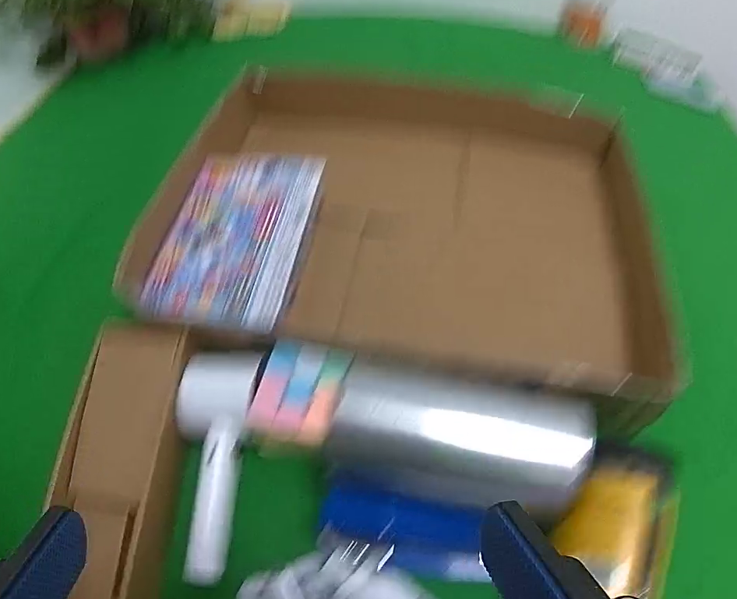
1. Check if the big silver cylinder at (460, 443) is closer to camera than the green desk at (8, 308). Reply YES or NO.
YES
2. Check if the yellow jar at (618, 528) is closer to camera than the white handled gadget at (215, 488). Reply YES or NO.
YES
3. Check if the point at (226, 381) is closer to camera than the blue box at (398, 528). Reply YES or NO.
NO
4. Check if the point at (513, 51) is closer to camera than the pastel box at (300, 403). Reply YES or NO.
NO
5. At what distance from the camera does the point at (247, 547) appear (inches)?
12.0 inches
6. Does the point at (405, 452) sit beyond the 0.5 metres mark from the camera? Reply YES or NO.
NO
